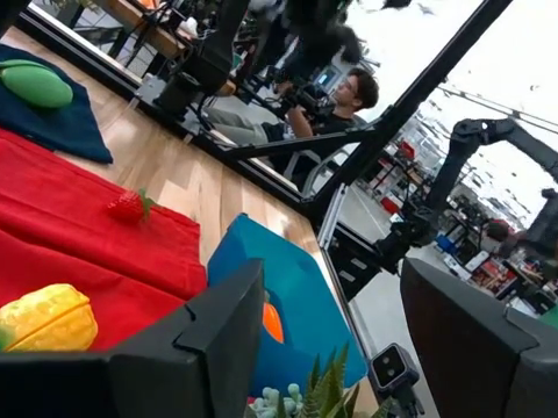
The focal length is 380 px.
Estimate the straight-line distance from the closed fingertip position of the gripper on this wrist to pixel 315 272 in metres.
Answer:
0.362

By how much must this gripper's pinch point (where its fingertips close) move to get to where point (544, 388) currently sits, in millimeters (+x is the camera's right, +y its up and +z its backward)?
(20, -5, 58)

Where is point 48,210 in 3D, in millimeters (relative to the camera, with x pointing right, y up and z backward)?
(-201, -2, -343)

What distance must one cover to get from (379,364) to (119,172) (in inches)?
15.92

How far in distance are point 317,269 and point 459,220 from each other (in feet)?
13.527

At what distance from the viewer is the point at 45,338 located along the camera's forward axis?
0.211 m

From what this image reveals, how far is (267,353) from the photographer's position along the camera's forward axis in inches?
11.40

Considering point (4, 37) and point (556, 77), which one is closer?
point (4, 37)

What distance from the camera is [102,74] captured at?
0.678m

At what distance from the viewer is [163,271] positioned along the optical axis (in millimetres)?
368

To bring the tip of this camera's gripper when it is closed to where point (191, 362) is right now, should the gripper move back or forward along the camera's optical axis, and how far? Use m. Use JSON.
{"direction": "back", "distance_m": 0.054}

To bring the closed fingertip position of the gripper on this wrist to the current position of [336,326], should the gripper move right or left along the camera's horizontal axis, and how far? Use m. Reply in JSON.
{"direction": "right", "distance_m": 0.044}

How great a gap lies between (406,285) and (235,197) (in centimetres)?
57.7

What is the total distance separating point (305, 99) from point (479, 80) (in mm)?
2802

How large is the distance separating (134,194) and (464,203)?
427.8 centimetres

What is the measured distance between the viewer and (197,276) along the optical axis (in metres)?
0.394

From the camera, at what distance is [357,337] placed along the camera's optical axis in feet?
1.774

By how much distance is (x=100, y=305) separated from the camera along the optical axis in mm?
295

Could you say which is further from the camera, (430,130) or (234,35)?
(430,130)

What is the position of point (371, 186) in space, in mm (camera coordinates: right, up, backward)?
(1062, 258, -4249)

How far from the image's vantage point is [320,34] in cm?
45.0

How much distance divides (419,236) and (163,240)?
68.0cm

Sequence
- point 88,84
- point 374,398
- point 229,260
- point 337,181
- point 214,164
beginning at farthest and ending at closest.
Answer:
point 337,181
point 214,164
point 88,84
point 374,398
point 229,260

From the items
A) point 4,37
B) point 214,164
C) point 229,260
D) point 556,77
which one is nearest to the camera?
point 229,260

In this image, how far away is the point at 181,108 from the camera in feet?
2.352

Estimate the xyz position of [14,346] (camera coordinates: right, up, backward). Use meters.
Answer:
(-0.137, -0.072, -0.204)

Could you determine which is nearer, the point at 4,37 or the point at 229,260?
the point at 229,260
